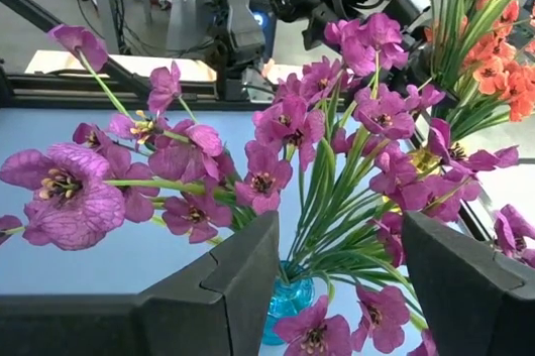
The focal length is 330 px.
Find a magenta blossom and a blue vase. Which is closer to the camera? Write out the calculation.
Magenta blossom: pixel (78, 39), depth ≈ 20.3 cm
Blue vase: pixel (293, 295), depth ≈ 32.7 cm
Compare the depths: 20.3 < 32.7
Closer to the camera: magenta blossom
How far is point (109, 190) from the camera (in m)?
0.136
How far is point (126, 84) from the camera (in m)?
0.557
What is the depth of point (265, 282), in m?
0.087
